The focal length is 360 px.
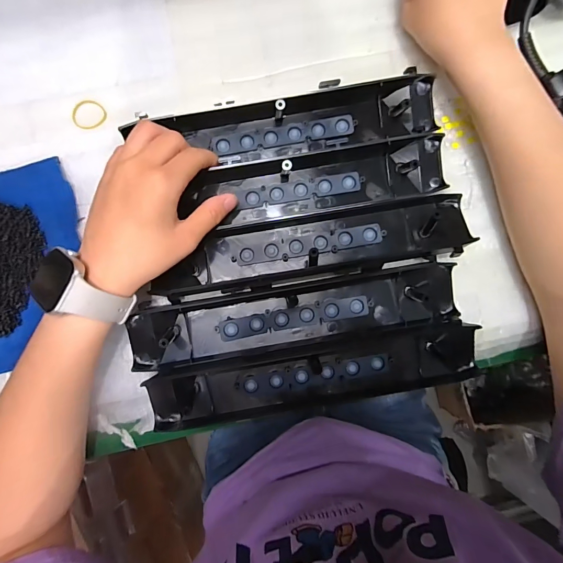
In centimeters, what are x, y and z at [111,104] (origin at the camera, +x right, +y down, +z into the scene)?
(-15.7, -16.3, 33.1)

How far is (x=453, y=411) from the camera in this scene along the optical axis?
37.31 inches

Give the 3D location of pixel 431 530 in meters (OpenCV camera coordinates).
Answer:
(0.104, 0.171, 0.247)

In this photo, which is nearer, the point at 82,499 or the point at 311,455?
the point at 311,455

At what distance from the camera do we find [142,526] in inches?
27.21

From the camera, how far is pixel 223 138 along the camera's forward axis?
32.4 centimetres

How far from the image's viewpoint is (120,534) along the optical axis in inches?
20.32

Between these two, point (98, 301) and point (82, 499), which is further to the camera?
point (82, 499)

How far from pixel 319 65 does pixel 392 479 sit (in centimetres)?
39.0

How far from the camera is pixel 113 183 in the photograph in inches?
9.77

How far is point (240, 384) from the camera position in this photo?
0.996 ft

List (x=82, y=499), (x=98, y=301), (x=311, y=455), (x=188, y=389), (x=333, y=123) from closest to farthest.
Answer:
1. (x=98, y=301)
2. (x=188, y=389)
3. (x=333, y=123)
4. (x=311, y=455)
5. (x=82, y=499)

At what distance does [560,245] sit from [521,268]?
3.9 centimetres

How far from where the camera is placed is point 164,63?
0.338m

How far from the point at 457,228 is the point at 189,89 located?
0.274 m

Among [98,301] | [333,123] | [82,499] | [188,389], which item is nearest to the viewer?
[98,301]

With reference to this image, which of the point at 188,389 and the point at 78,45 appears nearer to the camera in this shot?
the point at 188,389

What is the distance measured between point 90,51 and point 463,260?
15.55 inches

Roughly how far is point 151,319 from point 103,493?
0.384 metres

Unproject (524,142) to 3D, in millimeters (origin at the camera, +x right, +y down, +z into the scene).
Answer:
(186, -107, 275)

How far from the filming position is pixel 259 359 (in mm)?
307

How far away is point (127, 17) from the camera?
34.1cm

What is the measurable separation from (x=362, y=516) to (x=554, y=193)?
289mm
